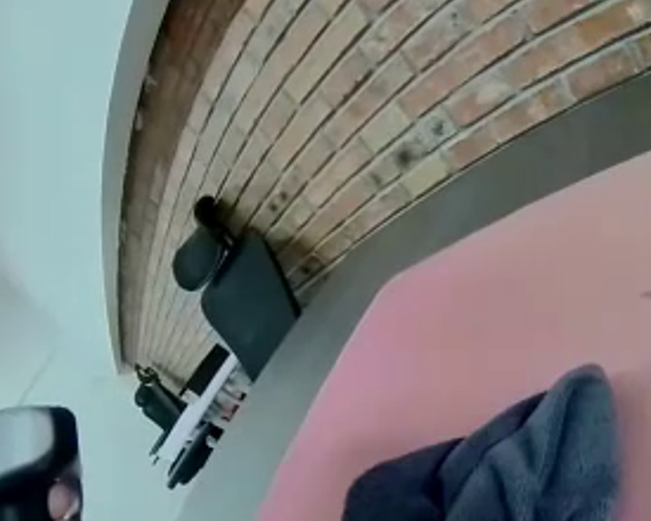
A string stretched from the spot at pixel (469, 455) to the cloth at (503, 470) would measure 1.5 centimeters.
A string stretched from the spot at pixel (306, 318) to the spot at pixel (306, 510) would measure 51.7 centimeters.
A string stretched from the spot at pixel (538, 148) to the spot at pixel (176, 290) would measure 168.0 centimeters.
